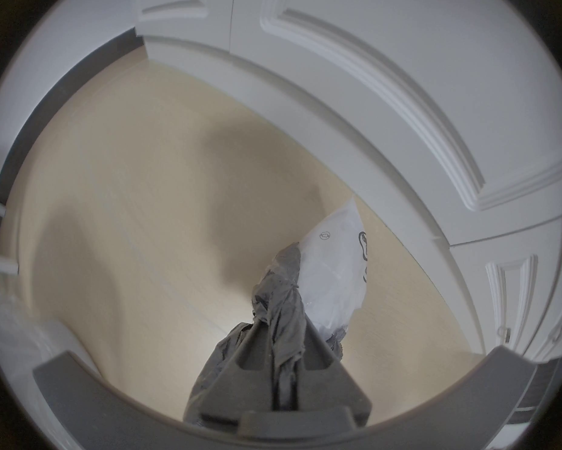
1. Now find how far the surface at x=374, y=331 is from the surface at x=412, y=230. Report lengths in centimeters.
16.8 centimeters
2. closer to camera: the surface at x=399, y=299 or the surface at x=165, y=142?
the surface at x=165, y=142
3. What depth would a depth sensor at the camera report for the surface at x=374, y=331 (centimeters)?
19.1 centimeters
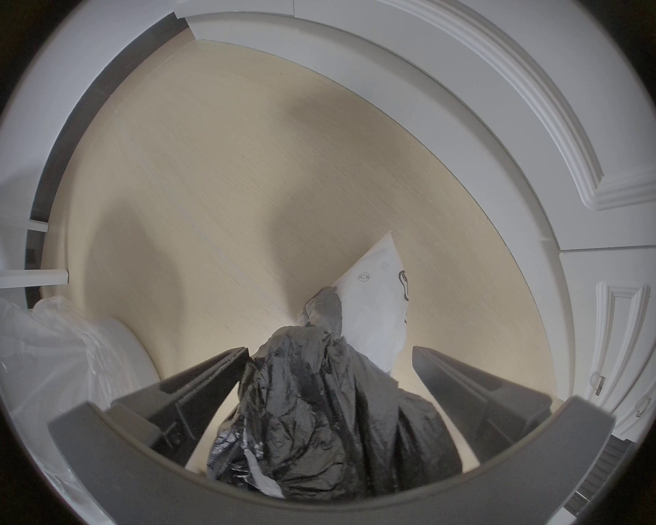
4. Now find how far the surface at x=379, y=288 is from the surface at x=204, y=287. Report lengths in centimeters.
18.1 centimeters
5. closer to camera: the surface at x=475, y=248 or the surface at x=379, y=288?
the surface at x=379, y=288
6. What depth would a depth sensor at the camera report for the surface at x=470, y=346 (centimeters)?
19.2 centimeters
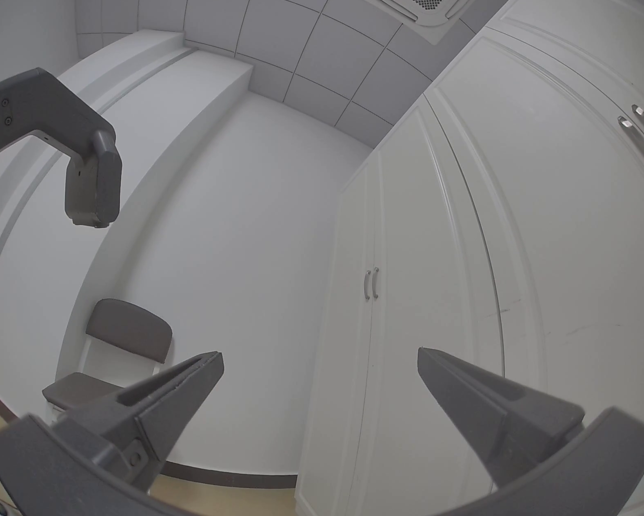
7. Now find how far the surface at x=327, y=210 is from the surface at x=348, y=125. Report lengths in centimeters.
117.0 centimeters
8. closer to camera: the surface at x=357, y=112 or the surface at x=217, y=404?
the surface at x=217, y=404
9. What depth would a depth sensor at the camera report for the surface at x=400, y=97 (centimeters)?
162.2 centimeters
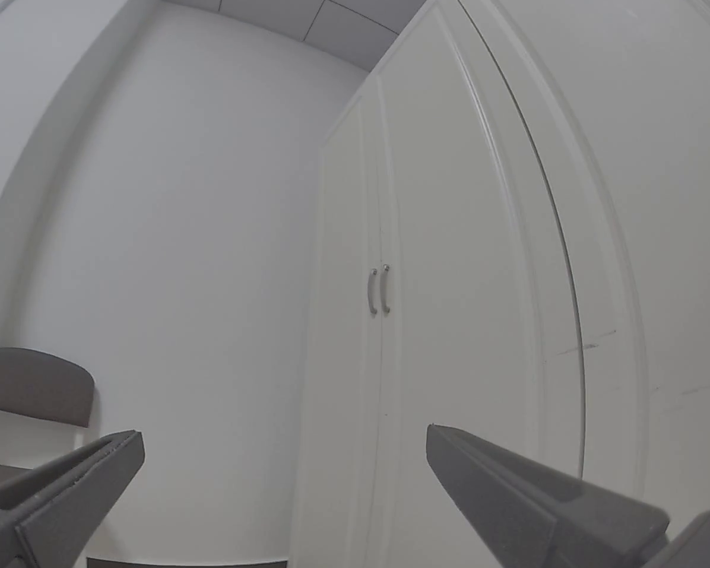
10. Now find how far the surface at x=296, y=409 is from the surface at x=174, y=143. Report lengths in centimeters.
124.3 centimeters
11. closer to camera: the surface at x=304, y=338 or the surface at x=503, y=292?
the surface at x=503, y=292
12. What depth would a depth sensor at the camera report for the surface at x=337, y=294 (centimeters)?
88.9 centimeters
